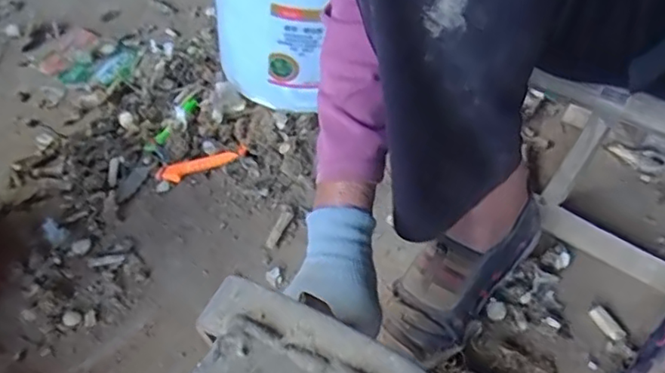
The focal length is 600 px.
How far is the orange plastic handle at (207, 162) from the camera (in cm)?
77.7
